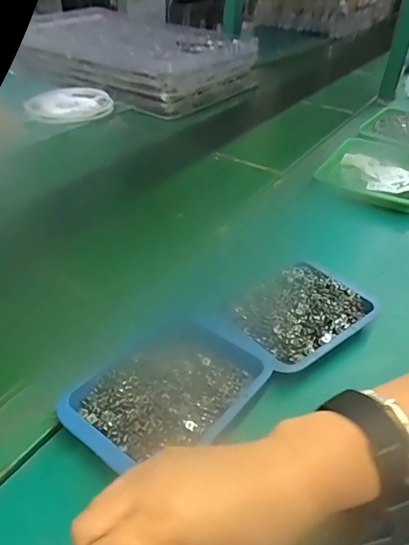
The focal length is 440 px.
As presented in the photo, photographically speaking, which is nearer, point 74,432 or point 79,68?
point 74,432

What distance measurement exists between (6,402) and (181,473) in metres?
0.209

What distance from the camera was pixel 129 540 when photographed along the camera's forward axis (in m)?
0.194

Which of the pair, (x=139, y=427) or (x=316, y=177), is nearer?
(x=139, y=427)

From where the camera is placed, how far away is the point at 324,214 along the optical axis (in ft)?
2.338

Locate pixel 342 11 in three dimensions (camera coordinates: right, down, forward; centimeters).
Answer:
(63.4, -119.8, 207.3)

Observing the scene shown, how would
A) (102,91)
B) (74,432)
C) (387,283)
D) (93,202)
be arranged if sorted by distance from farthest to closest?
(102,91) > (93,202) > (387,283) > (74,432)

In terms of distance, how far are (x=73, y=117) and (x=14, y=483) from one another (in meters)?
0.744

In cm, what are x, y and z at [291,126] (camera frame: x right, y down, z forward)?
(20.6, -34.3, 105.5)

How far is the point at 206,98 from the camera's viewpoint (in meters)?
1.053

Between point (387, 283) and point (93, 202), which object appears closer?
point (387, 283)

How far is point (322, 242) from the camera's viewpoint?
0.747m

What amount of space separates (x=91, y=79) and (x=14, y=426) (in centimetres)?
86.8

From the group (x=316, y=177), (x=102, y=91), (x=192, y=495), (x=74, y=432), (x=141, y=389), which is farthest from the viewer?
(x=102, y=91)

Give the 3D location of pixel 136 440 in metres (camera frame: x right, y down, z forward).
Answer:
(-0.050, 0.125, 0.326)

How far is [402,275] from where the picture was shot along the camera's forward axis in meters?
0.737

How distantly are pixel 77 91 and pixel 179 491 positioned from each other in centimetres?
95.8

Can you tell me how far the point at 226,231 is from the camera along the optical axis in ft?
2.672

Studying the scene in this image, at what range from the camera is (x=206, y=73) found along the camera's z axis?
1.032m

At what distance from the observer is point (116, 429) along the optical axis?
0.330 metres

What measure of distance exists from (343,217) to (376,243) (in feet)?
0.230

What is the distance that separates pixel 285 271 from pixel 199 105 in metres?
0.703

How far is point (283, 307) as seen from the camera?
0.428 metres
